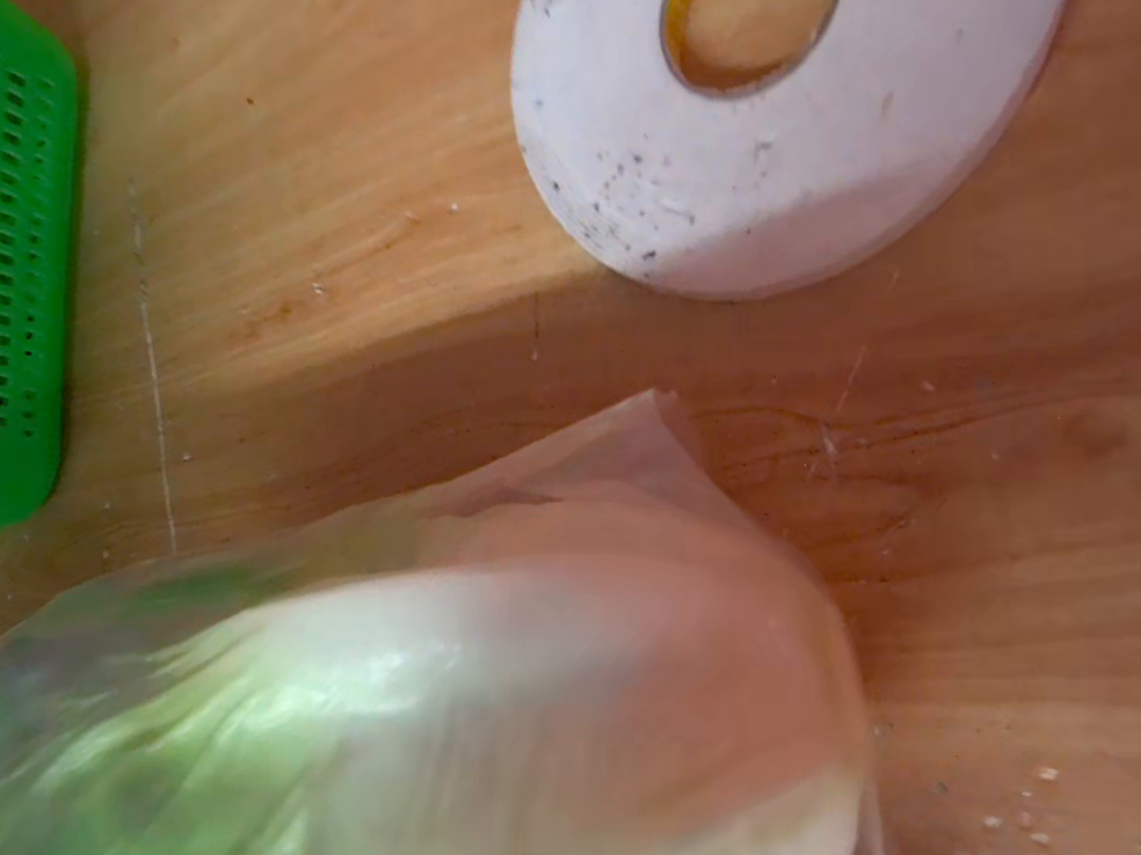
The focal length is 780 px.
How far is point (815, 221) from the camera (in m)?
0.17
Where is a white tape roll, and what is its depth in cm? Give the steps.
Location: (739, 194)
Edge pixels: (514, 56), (1041, 56)
Apparent span = 1041 − 514 = 527 px
Actual span ≈ 12.0 cm
Depth = focal length × actual span / apparent span = 780 × 12.0 / 527 = 17.8 cm
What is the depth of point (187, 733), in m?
0.13
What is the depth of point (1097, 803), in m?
0.14
